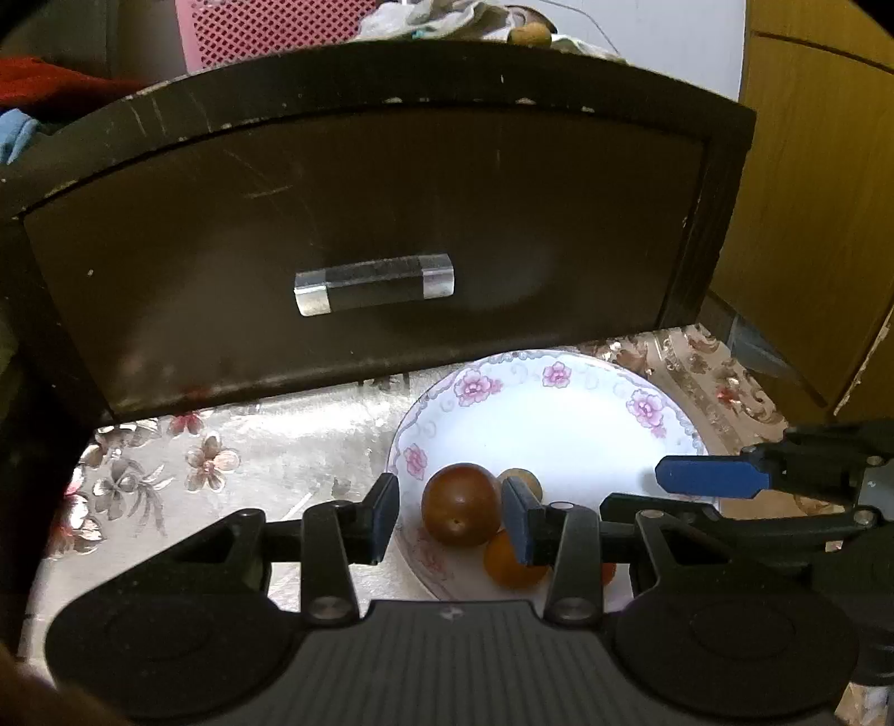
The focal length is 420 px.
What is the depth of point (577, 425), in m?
0.255
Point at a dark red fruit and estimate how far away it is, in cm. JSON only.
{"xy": [461, 504], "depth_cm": 18.4}
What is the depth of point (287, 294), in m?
0.231
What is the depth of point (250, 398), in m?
0.269
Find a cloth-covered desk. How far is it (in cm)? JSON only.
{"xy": [269, 447], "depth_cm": 24.9}
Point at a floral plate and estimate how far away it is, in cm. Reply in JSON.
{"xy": [565, 425], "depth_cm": 25.7}
